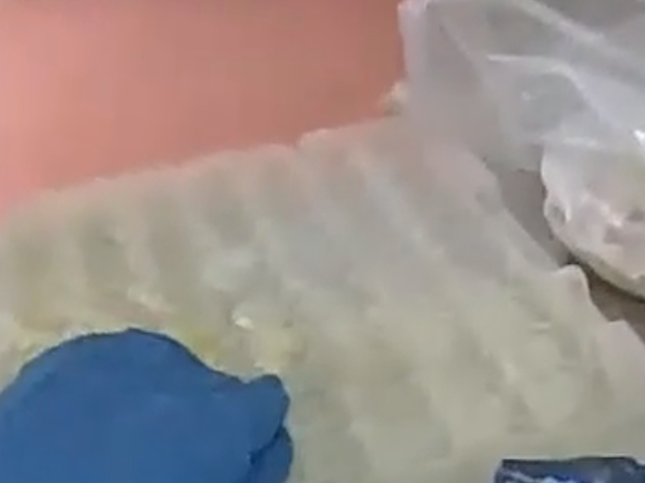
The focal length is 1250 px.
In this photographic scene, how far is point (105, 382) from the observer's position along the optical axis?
618mm

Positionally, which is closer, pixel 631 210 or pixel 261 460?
pixel 261 460

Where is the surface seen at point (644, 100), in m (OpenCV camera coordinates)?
(0.176, -0.077, 0.686)

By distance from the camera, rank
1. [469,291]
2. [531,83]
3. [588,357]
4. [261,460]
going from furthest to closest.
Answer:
[531,83] → [469,291] → [588,357] → [261,460]

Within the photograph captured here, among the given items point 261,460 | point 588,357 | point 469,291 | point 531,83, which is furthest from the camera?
point 531,83

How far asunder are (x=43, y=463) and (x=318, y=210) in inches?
11.04

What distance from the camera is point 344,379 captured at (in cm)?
62.1

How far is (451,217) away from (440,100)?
10.1 centimetres

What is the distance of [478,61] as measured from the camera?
0.78 metres

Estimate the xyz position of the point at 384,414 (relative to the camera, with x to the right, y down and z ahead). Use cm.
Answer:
(3.0, 8.2, 59.2)

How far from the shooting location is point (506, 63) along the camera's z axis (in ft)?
2.54

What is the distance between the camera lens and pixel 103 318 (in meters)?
0.70

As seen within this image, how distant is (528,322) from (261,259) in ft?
0.56

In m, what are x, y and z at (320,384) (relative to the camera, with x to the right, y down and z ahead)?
(-0.001, 0.072, 0.622)

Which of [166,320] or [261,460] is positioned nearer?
[261,460]

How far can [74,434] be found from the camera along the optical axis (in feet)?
1.90

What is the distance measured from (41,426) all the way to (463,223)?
28.2 cm

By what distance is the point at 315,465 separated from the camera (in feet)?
1.88

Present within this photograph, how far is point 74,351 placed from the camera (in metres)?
0.65

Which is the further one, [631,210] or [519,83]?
[519,83]

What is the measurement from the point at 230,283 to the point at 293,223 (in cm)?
7.5

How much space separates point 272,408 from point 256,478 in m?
0.05

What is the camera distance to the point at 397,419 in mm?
589
